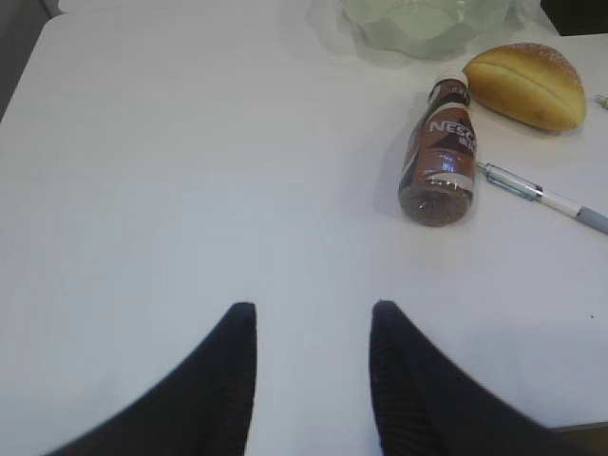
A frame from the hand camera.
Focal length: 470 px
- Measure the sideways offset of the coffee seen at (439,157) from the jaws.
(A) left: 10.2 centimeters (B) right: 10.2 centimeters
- (B)
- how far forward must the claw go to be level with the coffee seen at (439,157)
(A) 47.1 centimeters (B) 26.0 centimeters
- (B)
